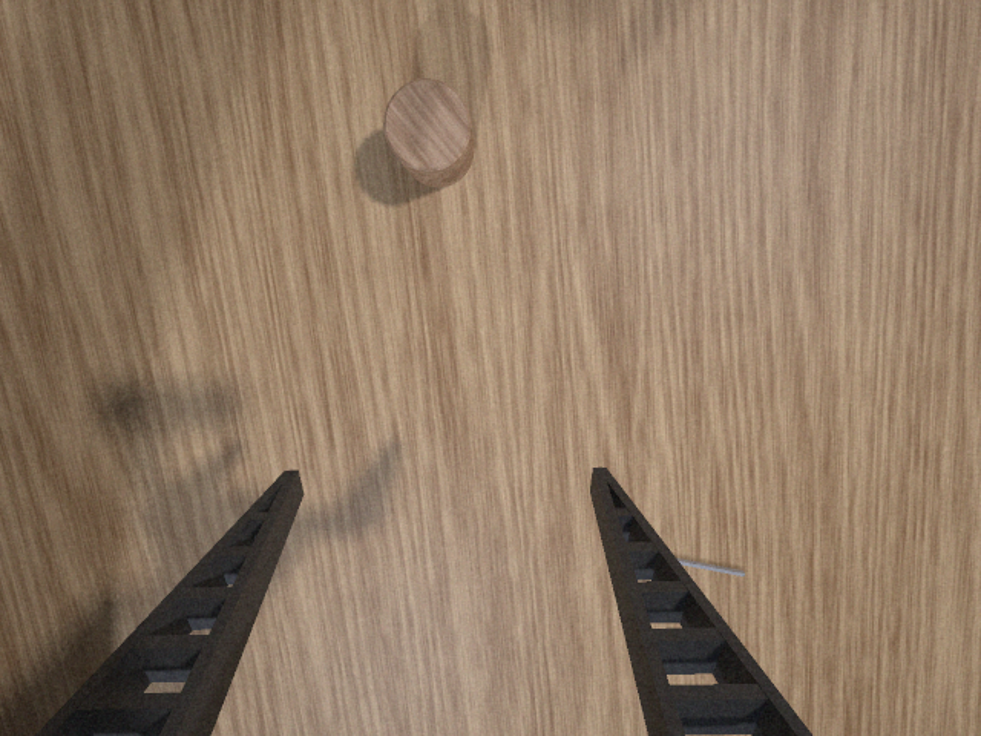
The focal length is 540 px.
TCP lateral offset to the driver bit (centimetres) = 14.7 right
sideways and up-down end effector shift to the cylinder (centimetres) = 1.2 left; 7.0 up
lateral move to align with the point at x=880, y=362 (centimetres) = 23.5 right
tool tip to the point at x=216, y=106 along axis (centimetres) = 20.1
